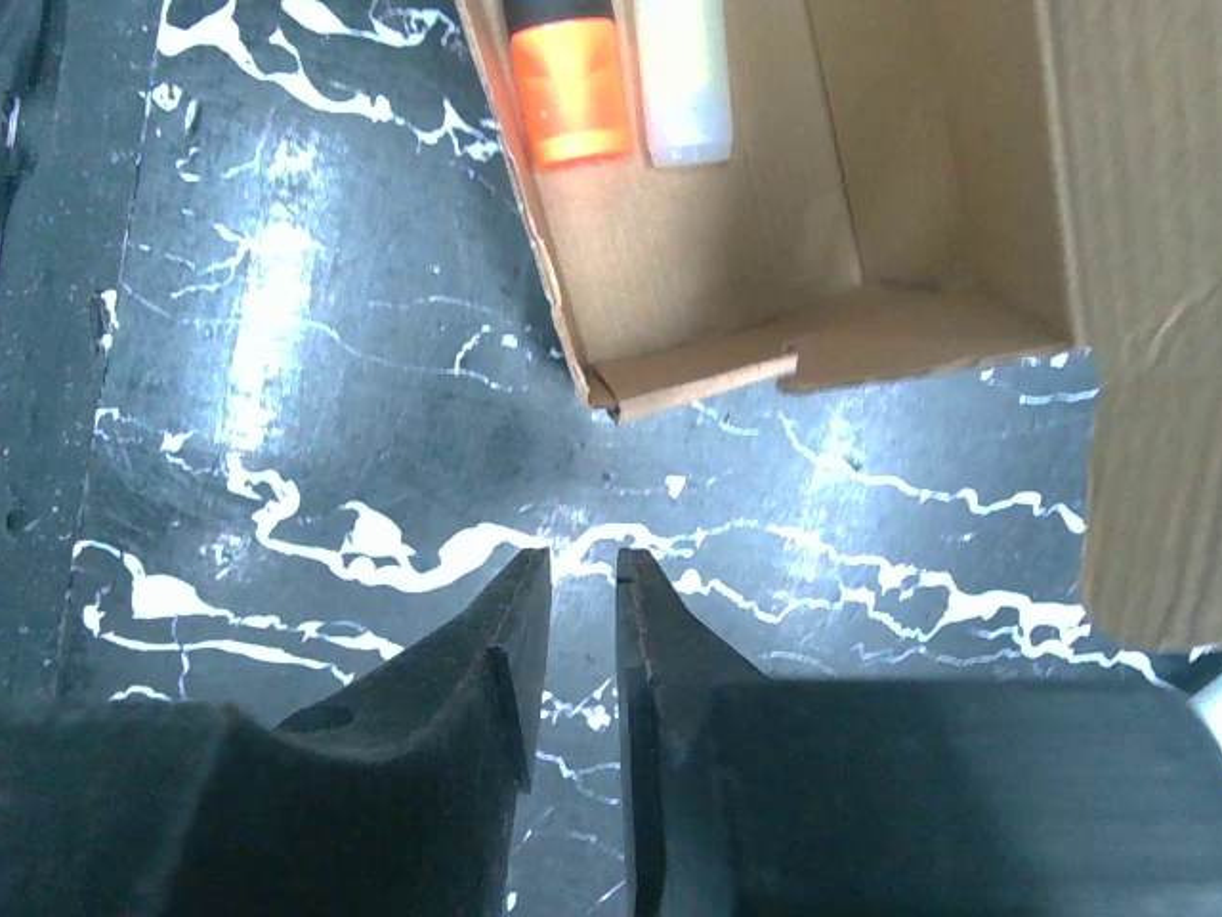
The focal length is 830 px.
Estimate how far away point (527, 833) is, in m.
0.27
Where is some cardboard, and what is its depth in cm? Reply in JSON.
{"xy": [791, 256], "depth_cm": 24.5}
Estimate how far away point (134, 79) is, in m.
0.21
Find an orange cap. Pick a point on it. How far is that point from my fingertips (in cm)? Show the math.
Where the fingertips would meet: at (578, 565), depth ≈ 14.9 cm
Orange cap: at (568, 52), depth ≈ 20.7 cm
Ahead = object depth − fingertip depth = 20.7 − 14.9 = 5.8 cm
Right of the fingertips ≈ -0.6 cm
Down from the fingertips ≈ -12.1 cm
Straight-line distance = √(ahead² + right² + down²) = √(5.8² + (-0.6)² + (-12.1)²) = 13.4 cm
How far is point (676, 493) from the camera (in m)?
0.26
